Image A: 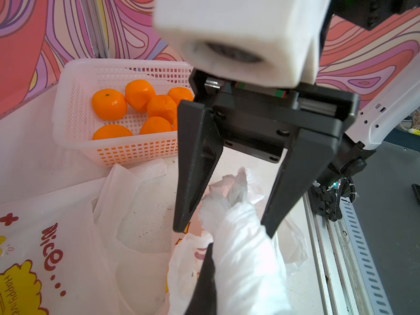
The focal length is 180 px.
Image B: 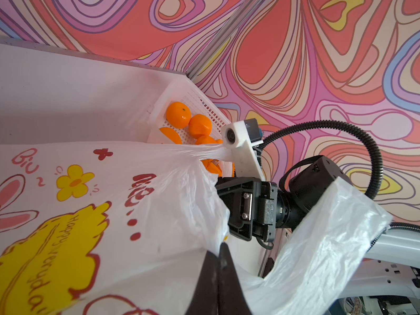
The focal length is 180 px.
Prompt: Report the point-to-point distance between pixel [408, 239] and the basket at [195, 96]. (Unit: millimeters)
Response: 558 mm.

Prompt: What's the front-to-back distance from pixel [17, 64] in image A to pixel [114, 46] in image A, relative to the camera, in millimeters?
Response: 214 mm.

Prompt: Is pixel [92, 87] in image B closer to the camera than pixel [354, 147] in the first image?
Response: No.

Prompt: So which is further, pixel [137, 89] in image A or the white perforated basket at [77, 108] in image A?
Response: Pixel [137, 89] in image A.

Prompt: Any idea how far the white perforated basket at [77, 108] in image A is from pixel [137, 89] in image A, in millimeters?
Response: 135 mm.

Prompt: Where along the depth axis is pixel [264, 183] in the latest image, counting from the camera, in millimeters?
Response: 216 mm.

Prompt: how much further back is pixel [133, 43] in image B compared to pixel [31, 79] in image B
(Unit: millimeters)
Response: 198 mm.

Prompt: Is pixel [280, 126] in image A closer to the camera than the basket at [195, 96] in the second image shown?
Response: Yes.

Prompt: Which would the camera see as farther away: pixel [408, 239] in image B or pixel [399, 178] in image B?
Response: Pixel [399, 178] in image B.

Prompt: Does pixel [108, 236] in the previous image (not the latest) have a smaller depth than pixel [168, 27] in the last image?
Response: Yes.

